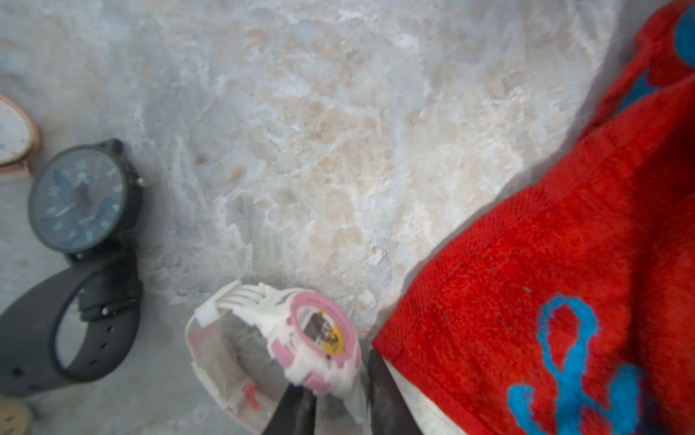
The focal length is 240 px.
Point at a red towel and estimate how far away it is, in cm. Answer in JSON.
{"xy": [539, 330], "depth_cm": 8.4}
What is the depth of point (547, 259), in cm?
9.1
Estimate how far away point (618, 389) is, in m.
0.082
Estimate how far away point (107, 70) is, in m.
0.106
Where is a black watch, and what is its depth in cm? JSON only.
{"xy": [85, 197], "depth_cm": 9.3}
